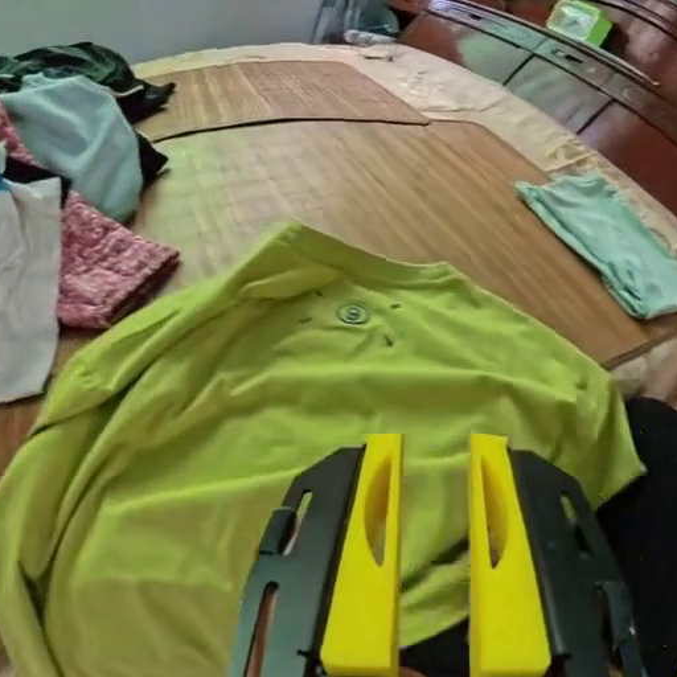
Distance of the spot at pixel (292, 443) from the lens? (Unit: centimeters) 39.6 cm
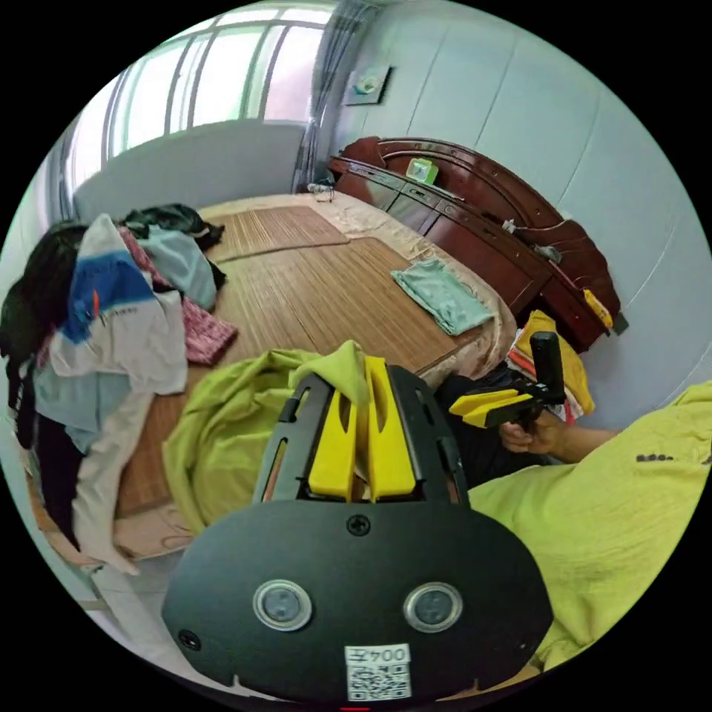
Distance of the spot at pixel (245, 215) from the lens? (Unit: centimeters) 122.2 cm
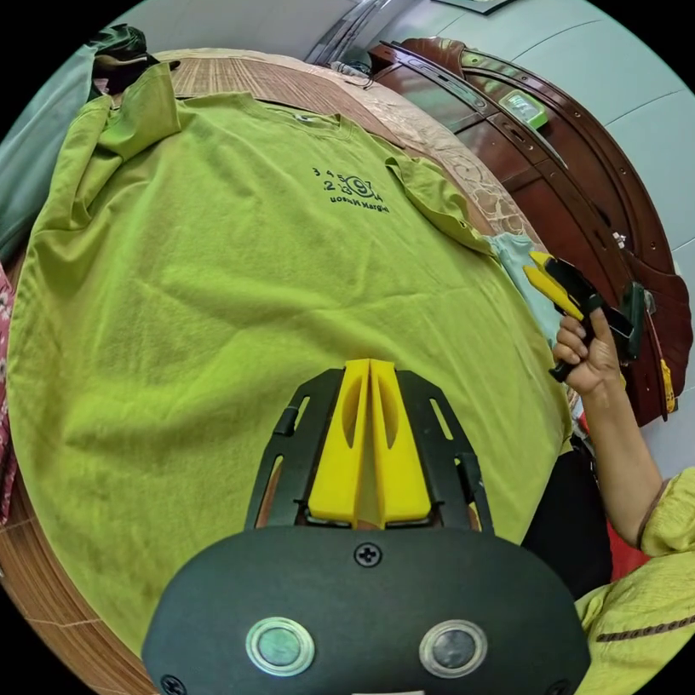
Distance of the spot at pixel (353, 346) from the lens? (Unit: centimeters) 23.6 cm
